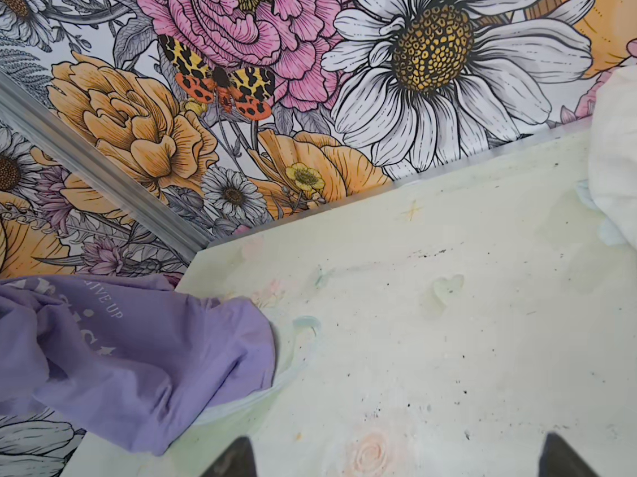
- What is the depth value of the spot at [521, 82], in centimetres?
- about 39.2 centimetres
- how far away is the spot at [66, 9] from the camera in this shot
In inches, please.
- about 22.4 inches
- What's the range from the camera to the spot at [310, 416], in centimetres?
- about 38.0 centimetres
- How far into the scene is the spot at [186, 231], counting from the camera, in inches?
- about 34.2 inches
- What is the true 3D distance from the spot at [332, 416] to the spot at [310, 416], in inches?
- about 1.1 inches
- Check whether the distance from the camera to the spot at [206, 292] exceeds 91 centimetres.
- no
